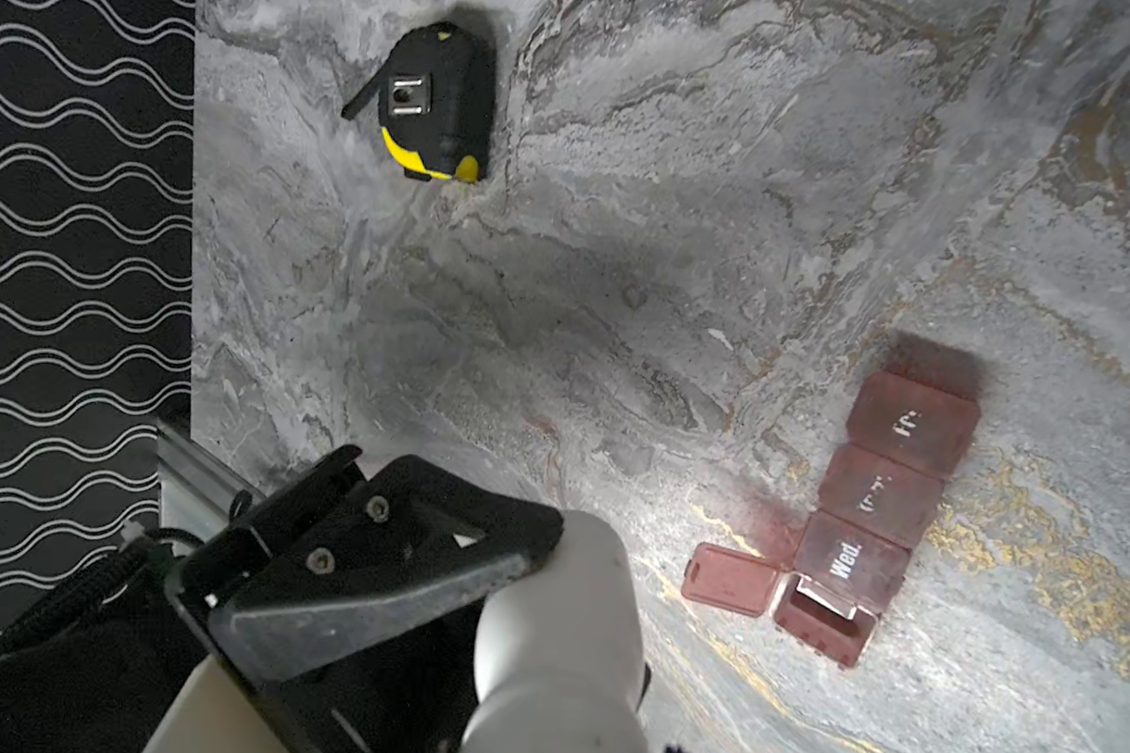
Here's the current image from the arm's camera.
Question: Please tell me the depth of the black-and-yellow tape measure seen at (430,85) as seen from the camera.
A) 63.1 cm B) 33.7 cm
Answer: B) 33.7 cm

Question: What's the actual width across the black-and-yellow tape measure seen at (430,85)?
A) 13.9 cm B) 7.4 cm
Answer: B) 7.4 cm

